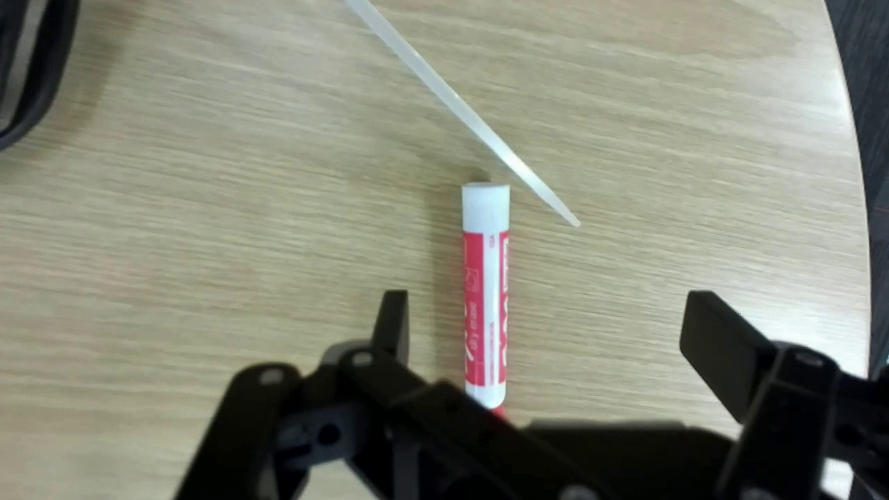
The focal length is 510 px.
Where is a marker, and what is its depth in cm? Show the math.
Pixel: (486, 196)
Edges: (464, 298), (507, 298)
Span in pixels = 507 - 464 = 43 px
Real span: about 1.7 cm
Depth = focal length * real span / span in pixels = 510 * 1.7 / 43 = 20.2 cm
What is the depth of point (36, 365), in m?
0.201
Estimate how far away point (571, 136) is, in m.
0.205
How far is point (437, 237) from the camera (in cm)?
20.8
